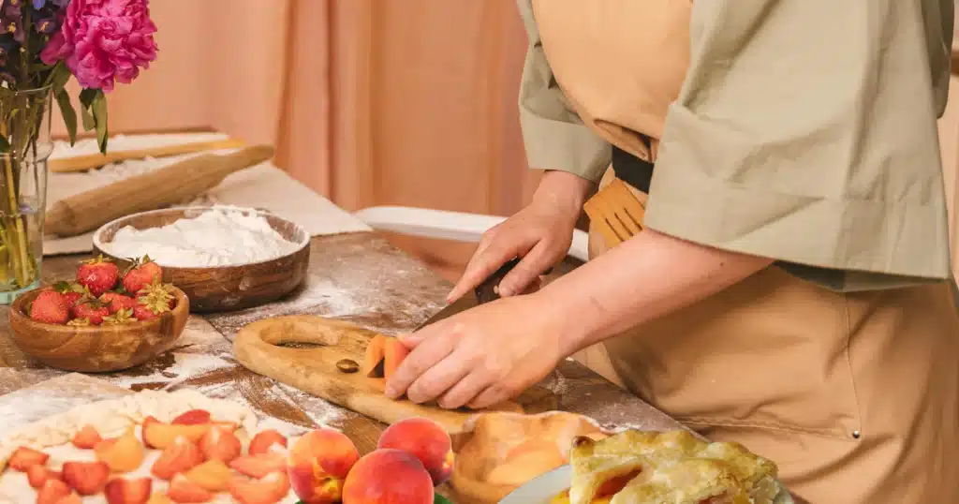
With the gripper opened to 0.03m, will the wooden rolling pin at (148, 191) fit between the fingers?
No
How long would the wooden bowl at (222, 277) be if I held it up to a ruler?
0.23m
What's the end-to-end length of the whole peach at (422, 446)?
0.06m
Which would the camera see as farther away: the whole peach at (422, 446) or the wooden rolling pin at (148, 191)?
The wooden rolling pin
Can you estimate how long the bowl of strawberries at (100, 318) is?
0.17m
